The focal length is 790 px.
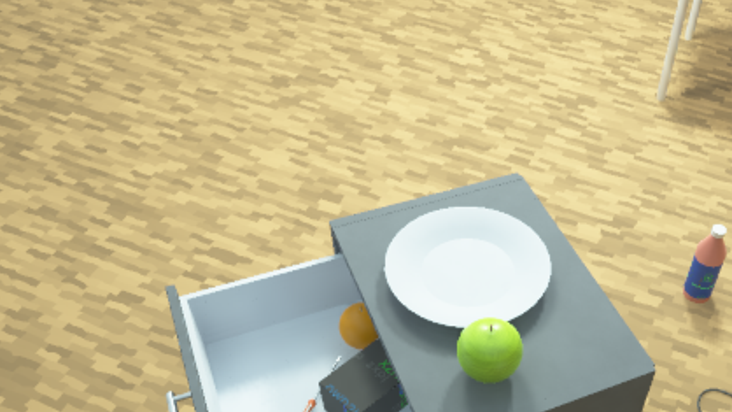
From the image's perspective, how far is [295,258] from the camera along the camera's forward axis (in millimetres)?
1921

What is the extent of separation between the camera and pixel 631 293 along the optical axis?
5.766 ft

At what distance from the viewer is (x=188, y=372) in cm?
98.1

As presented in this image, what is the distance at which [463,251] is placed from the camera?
1.07 metres

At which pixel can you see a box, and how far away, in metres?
[363, 391], 1.008 metres

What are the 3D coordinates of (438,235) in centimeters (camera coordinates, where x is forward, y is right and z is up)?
(108.6, 10.1, -4.1)

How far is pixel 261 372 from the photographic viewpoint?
112.4 cm

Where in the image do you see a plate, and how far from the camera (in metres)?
(466,265), 1.047 metres

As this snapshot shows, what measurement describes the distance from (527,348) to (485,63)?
5.501ft

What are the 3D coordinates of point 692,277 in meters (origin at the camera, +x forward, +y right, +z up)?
(1.688, 0.739, -0.157)

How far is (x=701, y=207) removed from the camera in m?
1.95

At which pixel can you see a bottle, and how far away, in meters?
[706,267], 1.641 meters

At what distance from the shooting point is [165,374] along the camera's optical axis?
5.576 ft

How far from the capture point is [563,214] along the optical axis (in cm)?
197.0
